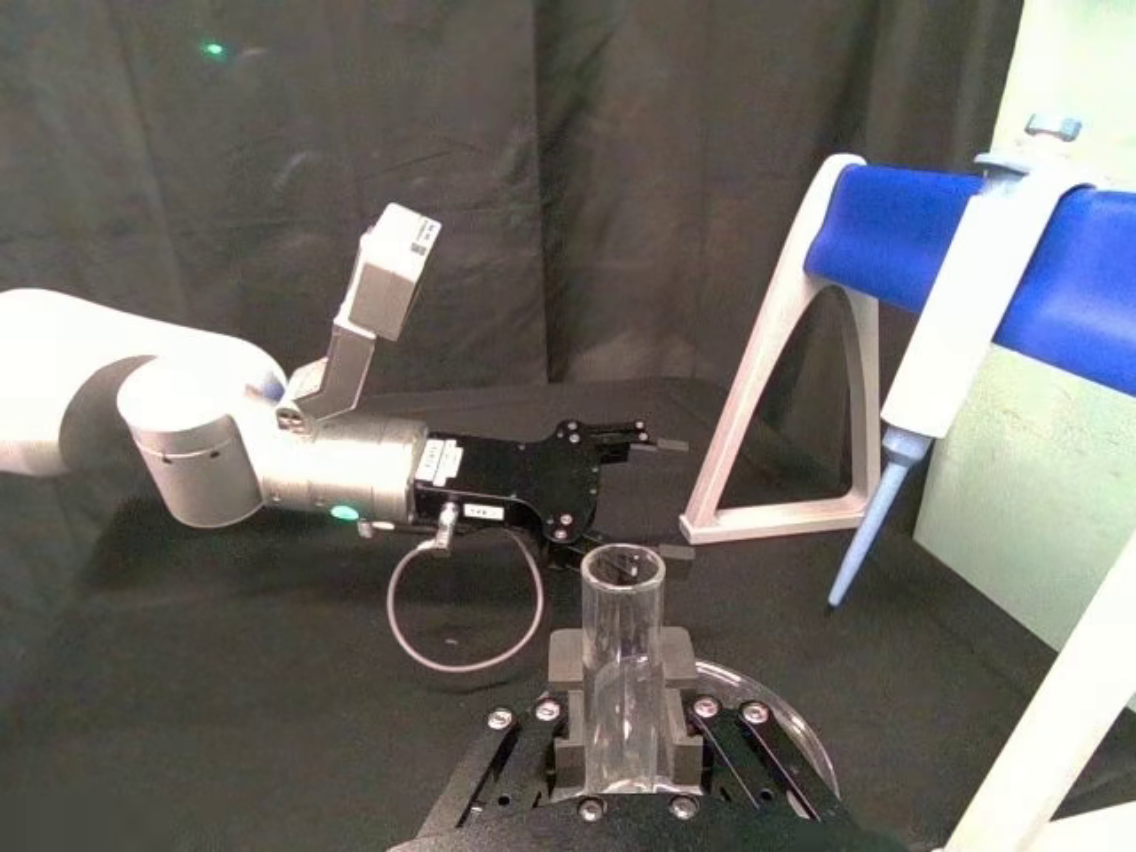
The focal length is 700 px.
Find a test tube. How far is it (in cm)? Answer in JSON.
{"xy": [629, 611], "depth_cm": 13.6}
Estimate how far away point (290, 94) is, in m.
0.65
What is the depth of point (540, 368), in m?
0.82
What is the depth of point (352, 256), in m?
0.72
